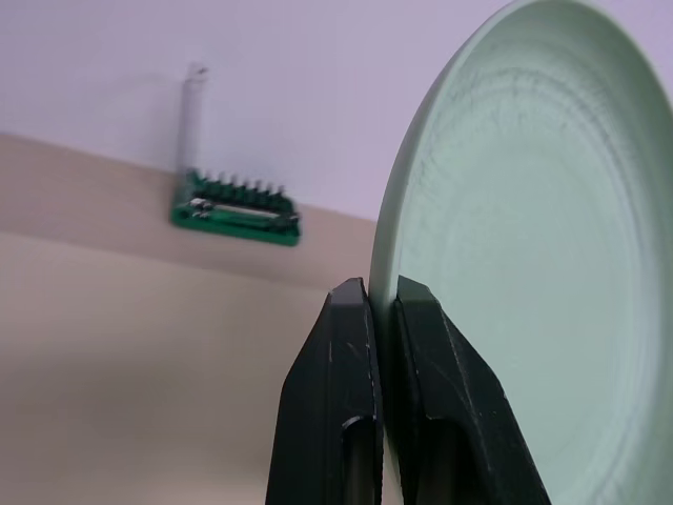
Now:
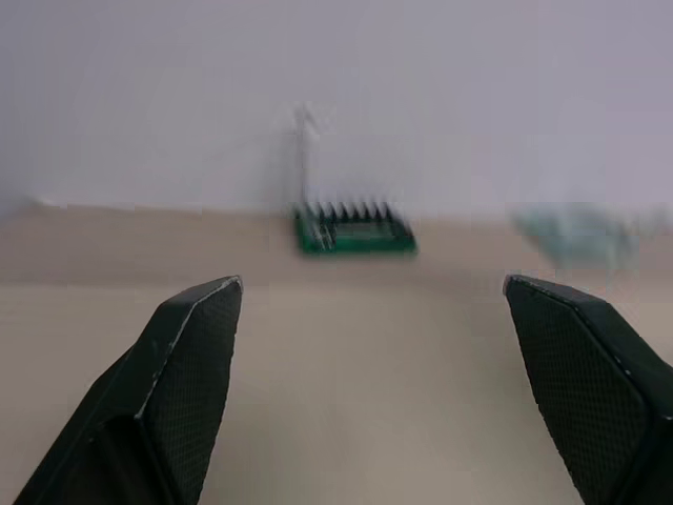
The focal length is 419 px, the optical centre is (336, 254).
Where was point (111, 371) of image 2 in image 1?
on the gripper
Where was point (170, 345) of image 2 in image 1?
on the gripper
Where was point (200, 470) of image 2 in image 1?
on the gripper
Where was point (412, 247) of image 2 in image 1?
[296, 235]
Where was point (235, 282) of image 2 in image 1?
on the gripper
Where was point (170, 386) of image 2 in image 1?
on the gripper
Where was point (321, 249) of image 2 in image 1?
[191, 219]
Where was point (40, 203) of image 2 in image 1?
out of view
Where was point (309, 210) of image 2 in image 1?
[195, 177]
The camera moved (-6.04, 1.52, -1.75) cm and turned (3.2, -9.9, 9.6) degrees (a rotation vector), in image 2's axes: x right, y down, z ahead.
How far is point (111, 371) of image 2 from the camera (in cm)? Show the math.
In image 1: it moves with the camera, so can't triangulate
Depth ≈ 6.2 cm
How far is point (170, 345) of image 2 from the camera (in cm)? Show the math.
In image 1: it moves with the camera, so can't triangulate
Depth ≈ 6.4 cm
